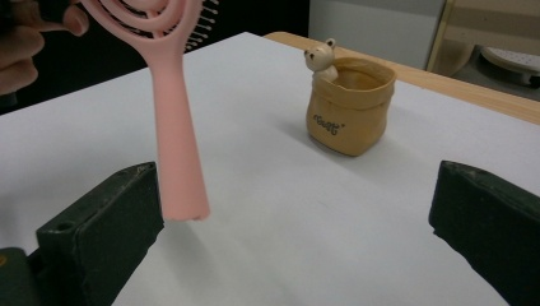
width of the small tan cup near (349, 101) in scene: 7.4 cm.
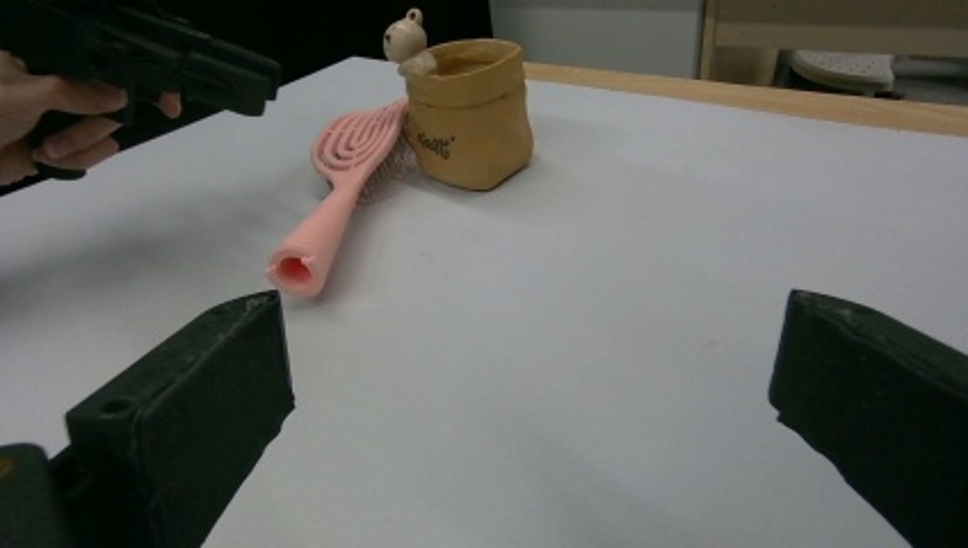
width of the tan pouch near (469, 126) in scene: 7.4 cm.
